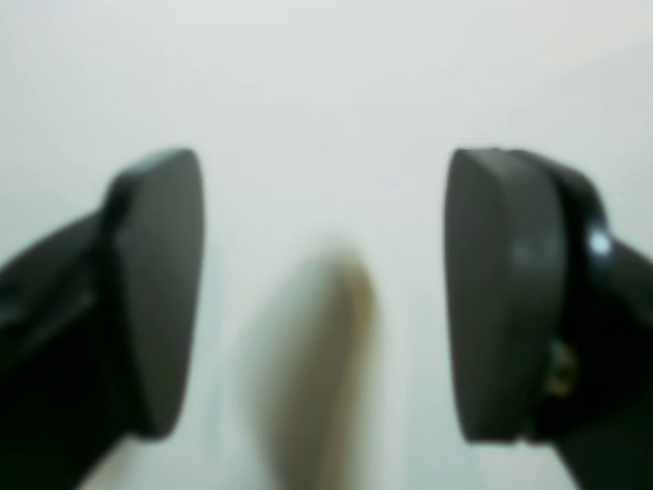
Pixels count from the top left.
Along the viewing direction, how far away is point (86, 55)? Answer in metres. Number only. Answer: 0.133
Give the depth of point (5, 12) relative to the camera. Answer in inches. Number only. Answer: 5.0
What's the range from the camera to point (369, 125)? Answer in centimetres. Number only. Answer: 15.2
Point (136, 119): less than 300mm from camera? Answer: Yes.
